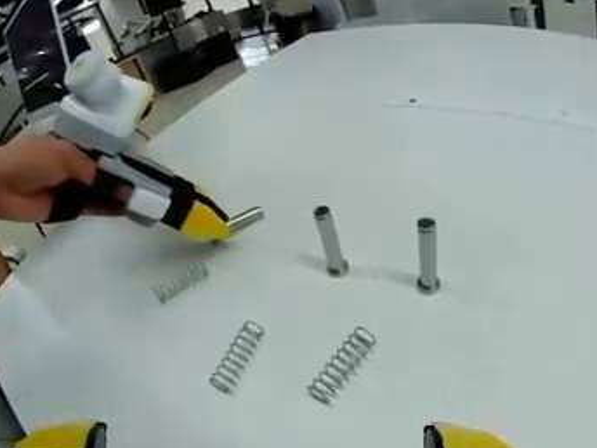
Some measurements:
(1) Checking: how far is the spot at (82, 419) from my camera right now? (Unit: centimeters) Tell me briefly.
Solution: The depth is 22.7 cm.
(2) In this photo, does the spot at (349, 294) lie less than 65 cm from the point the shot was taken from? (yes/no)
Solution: Yes
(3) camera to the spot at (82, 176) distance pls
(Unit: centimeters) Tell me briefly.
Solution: About 25.4 cm.
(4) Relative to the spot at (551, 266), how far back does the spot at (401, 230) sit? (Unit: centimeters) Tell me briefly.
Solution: Depth difference is 7.2 cm.
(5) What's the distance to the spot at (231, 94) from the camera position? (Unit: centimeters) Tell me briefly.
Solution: 76.9 cm from the camera.
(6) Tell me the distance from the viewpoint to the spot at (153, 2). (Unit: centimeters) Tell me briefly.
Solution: The camera is 407.8 cm from the spot at (153, 2).
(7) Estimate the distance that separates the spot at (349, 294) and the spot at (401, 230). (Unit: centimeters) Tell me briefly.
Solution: About 7.7 cm, straight-line.
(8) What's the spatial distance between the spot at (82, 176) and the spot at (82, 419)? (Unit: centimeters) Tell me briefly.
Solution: It's about 19.9 cm.
